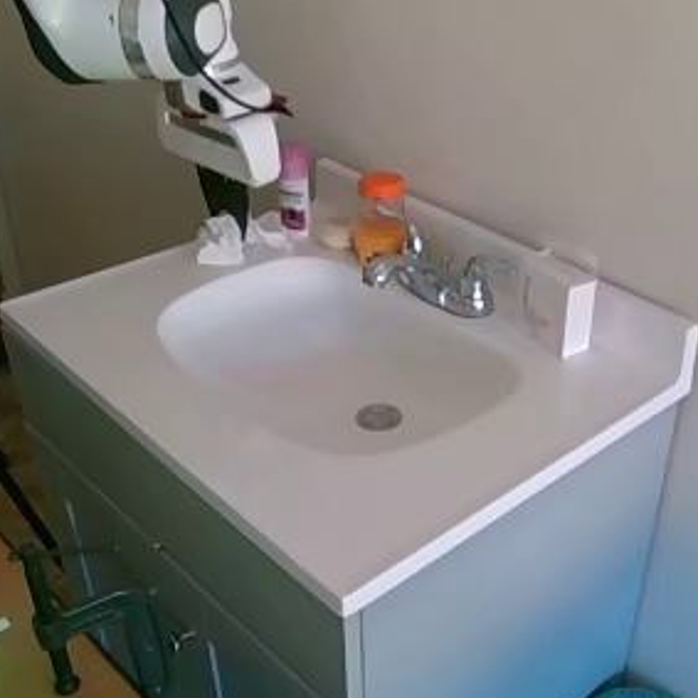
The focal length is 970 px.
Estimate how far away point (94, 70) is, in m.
0.961
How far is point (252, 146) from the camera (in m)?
1.049
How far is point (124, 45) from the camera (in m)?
0.934
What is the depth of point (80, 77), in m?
0.976
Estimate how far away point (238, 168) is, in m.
1.079
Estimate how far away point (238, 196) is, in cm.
113.8
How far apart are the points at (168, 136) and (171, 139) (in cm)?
0.5
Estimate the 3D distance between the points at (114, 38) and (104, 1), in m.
0.036
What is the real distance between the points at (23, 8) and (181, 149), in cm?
26.4
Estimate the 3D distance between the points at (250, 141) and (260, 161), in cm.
2.4
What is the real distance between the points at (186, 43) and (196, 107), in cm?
11.9
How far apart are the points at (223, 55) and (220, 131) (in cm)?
8.1
